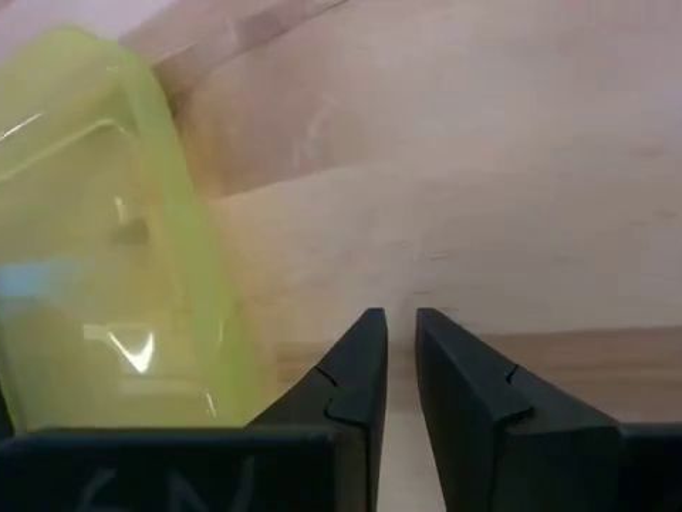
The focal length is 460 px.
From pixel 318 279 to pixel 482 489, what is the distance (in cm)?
6.7

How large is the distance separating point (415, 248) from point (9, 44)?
180 mm

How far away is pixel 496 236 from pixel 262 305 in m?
0.07

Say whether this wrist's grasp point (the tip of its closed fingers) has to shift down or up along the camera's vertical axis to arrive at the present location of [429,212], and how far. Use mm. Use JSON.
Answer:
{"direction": "up", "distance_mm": 28}

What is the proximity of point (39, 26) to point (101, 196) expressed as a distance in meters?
0.08

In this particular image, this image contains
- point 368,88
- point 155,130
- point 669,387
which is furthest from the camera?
point 155,130

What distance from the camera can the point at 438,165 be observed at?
0.332 ft

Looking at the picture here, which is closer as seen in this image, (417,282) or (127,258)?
(417,282)

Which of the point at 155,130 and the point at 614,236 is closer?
the point at 614,236

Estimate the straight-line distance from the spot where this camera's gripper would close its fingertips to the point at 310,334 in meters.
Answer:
0.03

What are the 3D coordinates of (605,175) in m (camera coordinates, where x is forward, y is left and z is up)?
(0.085, -0.050, 0.015)

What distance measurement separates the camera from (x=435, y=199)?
0.10m

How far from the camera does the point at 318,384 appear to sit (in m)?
0.07

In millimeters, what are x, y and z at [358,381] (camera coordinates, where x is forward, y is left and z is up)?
(70, -3, -19)

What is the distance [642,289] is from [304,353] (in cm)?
8.2

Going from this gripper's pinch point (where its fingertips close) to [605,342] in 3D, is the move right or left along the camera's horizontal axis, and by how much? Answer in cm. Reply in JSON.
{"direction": "right", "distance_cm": 3.6}

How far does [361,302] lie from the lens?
11.6 centimetres

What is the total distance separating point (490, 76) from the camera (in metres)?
0.09

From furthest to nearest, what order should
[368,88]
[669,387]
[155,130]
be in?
1. [155,130]
2. [368,88]
3. [669,387]

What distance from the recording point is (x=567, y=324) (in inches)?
3.62

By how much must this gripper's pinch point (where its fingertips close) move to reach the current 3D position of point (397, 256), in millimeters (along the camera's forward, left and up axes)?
(1, 3, 19)

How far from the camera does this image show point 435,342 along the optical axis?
87mm

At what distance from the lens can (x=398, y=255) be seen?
10.9cm

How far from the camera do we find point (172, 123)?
135mm

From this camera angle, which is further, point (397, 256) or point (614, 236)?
point (397, 256)

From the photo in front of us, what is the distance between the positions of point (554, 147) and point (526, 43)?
21 mm

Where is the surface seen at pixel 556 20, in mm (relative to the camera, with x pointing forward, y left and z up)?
(85, -41, 45)
